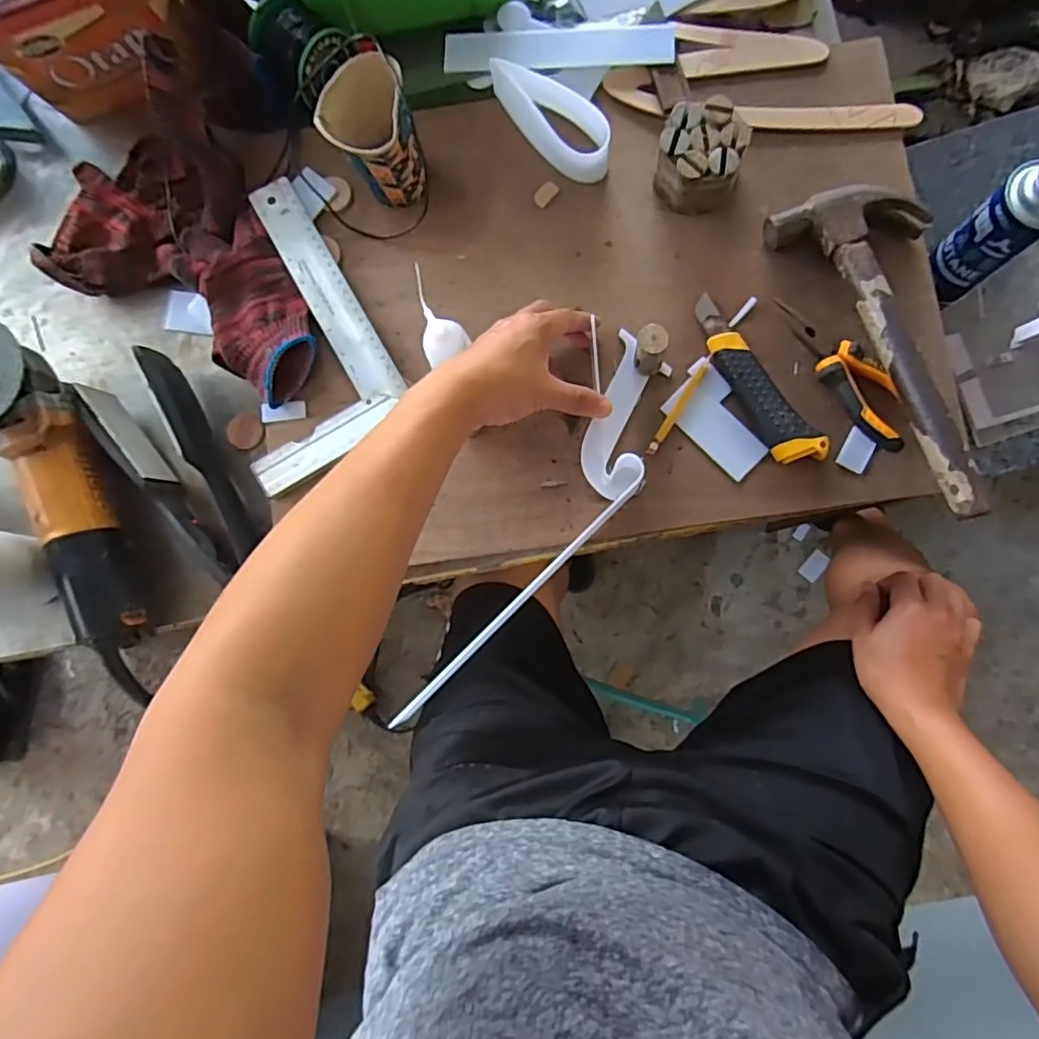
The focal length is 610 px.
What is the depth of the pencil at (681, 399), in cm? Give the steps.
Opposite edges: (707, 355), (648, 455)
Physical size parallel to the image plane ≈ 10.0 cm
Apparent size = √((707 - 648)² + (455 - 355)²) = 116 px
Distance from the camera = focal length × physical size / apparent size = 610 × 10.0 / 116 = 52.6 cm
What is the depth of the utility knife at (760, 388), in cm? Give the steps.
Opposite edges: (695, 306), (824, 460)
Physical size parallel to the image plane ≈ 17.0 cm
Apparent size = √((824 - 695)² + (460 - 306)²) = 201 px
Distance from the camera = focal length × physical size / apparent size = 610 × 17.0 / 201 = 51.6 cm
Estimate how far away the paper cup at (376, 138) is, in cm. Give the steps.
Opposite edges: (356, 54), (399, 207)
Physical size parallel to the image plane ≈ 13.5 cm
Apparent size = √((399 - 356)² + (207 - 54)²) = 159 px
Distance from the camera = focal length × physical size / apparent size = 610 × 13.5 / 159 = 51.8 cm
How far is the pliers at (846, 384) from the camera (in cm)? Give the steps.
Opposite edges: (779, 299), (896, 452)
Physical size parallel to the image plane ≈ 16.0 cm
Apparent size = √((896 - 779)² + (452 - 299)²) = 193 px
Distance from the camera = focal length × physical size / apparent size = 610 × 16.0 / 193 = 50.6 cm
